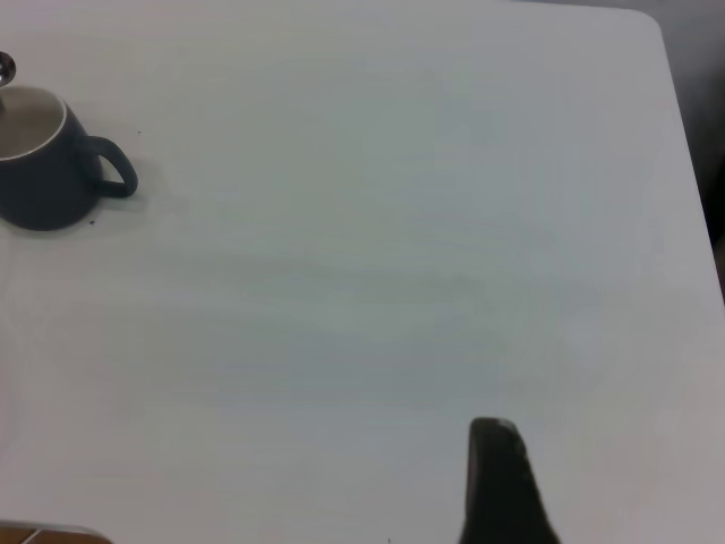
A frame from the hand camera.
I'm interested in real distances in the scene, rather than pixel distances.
Query: Between point (177,19) and point (479,37), how far is it?
Result: 12.4 inches
Query: Give me the depth of point (327,305).
Result: 21.5 inches
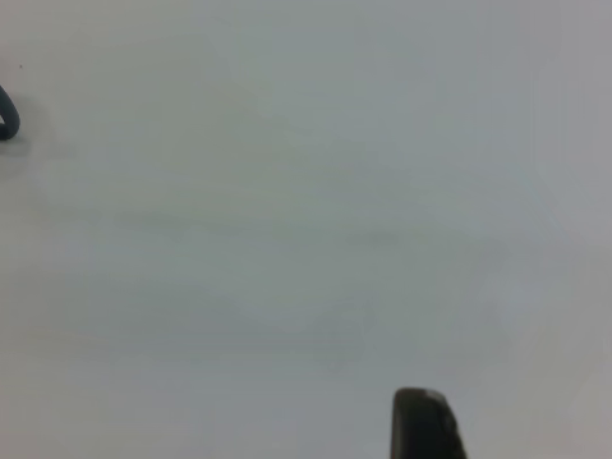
Query: Between point (82,109) and point (541,137), how far is it?
Result: 14.2 inches
Query: Give me the depth of point (82,109).
Result: 24.0 inches
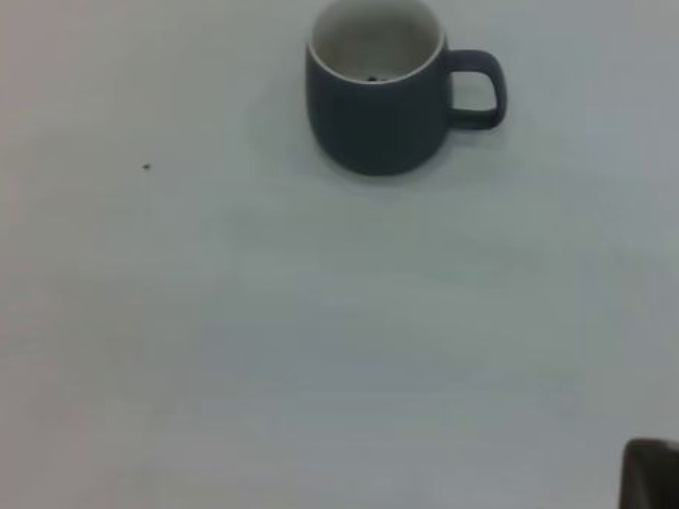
Query: Between point (532,431) and point (370,332), how far is it?
Result: 4.2 inches
Query: Give me the depth of point (517,371).
Result: 20.1 inches
